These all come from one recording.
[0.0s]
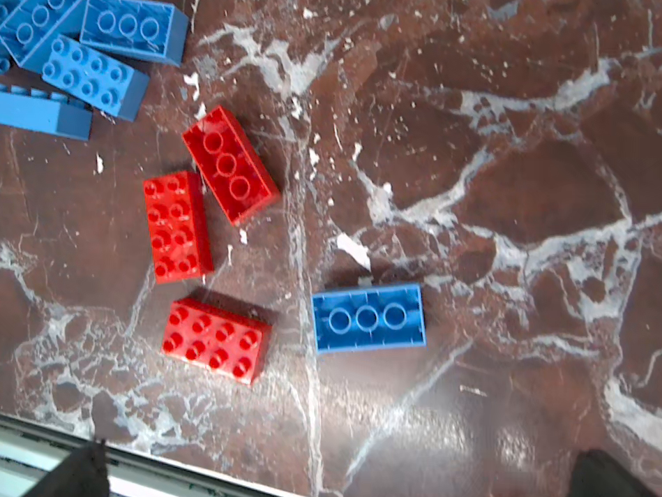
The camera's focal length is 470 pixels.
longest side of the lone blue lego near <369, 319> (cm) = 7
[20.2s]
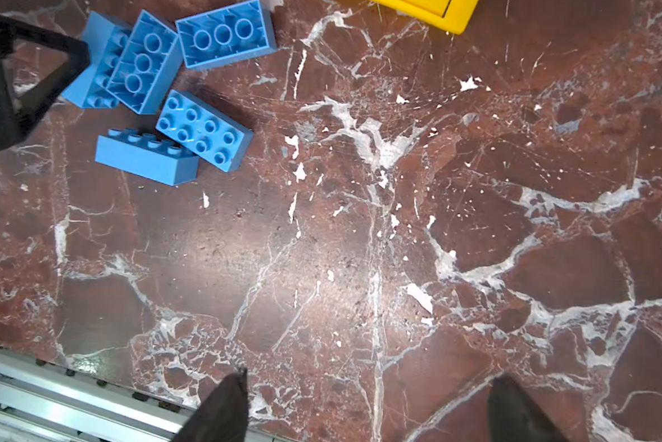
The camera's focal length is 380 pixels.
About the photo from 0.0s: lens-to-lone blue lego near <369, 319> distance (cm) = 28
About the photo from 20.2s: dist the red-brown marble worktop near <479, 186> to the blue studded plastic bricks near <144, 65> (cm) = 27
